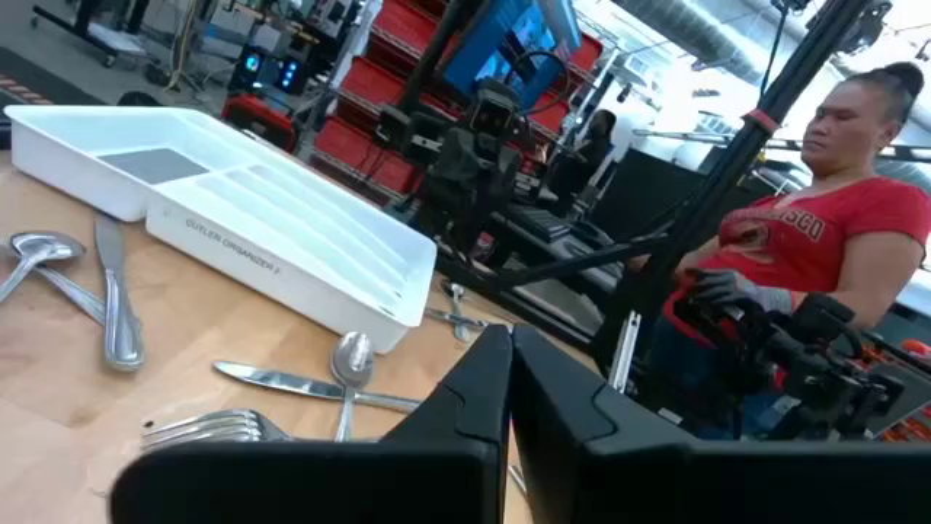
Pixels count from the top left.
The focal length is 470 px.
Input: With 12 o'clock as straight ahead, which is closer to the direction of the table knife at <272, 379> for a viewer in front of the camera looking back at it: 9 o'clock or 3 o'clock?
Output: 3 o'clock
Input: Which side of the spoon at <40, 246> is the inner side, facing the plain handle at <373, 399>, in the image, right or left?
Output: right
Input: If a robot told to pick up whichever of the spoon at <40, 246> or the table knife at <272, 379> is on the left grabbed the wrong one, which did it grab?
Output: the table knife
Input: If rows were numbered upward starting from the bottom edge, which of the table knife at <272, 379> or the spoon at <40, 246> would be in a higher-numbered row?
Output: the spoon
